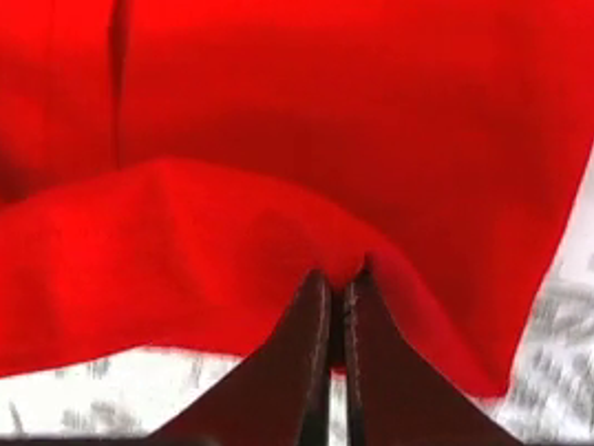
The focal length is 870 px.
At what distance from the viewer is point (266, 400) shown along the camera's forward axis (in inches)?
3.56

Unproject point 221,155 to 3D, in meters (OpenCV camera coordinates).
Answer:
(-0.018, -0.016, 0.209)

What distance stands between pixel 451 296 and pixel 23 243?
10.1 centimetres

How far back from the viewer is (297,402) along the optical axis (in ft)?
0.29

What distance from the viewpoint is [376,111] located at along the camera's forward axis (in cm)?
19.0

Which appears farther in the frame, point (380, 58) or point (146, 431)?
point (146, 431)

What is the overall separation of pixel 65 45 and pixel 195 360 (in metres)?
0.10

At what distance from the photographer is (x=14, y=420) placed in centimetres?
29.9

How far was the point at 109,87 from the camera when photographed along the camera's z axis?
214mm

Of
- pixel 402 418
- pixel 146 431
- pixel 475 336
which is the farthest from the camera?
pixel 146 431

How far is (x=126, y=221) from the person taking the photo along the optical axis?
0.613 ft

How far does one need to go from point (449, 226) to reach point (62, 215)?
87mm

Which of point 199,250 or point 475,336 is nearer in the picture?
point 199,250

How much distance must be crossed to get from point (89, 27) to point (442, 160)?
0.09 meters

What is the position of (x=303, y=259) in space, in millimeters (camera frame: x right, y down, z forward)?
(1, 6, 157)

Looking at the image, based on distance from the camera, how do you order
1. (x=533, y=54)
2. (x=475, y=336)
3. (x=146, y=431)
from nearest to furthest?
(x=533, y=54), (x=475, y=336), (x=146, y=431)

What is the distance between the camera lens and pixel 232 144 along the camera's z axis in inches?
8.15

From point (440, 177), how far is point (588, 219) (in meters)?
0.04

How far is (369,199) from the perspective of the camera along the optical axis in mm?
198

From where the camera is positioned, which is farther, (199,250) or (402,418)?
(199,250)

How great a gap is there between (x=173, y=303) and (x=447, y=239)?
0.204 ft

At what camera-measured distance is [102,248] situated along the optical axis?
19.5cm

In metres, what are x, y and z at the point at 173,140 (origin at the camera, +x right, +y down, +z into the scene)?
(-0.030, -0.020, 0.213)
